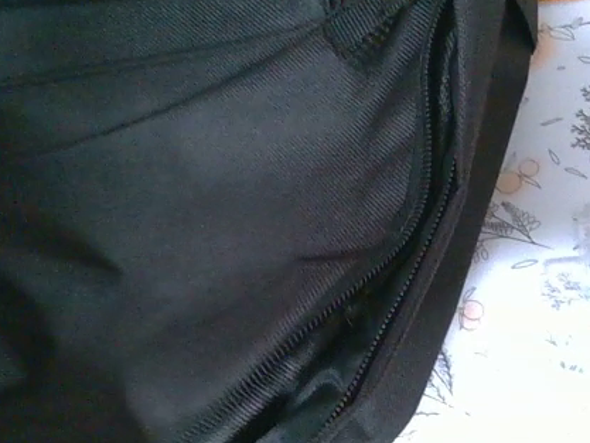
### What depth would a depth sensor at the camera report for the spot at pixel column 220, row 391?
6.9 inches

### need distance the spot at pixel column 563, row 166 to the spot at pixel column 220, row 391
6.9 inches

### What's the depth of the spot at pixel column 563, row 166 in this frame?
9.4 inches

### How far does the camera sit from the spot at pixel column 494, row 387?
8.9 inches

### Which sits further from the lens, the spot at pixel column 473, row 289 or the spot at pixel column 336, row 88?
the spot at pixel column 473, row 289

